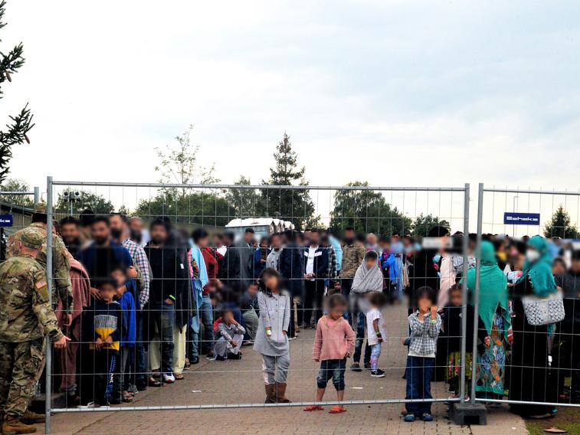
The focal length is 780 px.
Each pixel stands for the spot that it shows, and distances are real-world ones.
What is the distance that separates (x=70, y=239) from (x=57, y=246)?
0.83ft

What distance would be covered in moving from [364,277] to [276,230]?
3.50 ft

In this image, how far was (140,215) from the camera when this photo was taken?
26.2ft

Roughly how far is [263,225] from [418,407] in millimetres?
2748

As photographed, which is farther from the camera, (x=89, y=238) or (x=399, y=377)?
(x=399, y=377)

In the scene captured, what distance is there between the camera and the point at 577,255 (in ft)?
22.7

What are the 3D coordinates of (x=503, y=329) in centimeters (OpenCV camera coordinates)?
(246, 129, 889)

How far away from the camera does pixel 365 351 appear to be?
9.39 metres

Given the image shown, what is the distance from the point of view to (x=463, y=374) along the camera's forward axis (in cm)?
861

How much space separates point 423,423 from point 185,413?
111 inches

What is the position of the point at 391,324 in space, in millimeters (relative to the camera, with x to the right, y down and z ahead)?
(1107, 1170, 8471)

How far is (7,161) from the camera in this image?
1581 cm

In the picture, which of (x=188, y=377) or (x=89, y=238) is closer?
(x=89, y=238)

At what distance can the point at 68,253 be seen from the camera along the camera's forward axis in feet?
27.7

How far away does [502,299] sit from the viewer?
8711mm

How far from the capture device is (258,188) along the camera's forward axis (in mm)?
8204

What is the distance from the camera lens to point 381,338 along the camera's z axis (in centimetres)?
871

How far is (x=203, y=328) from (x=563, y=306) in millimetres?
4022

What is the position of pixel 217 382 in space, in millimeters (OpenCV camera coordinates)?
(-827, 1876, 8839)

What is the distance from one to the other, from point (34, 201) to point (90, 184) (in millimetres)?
1435
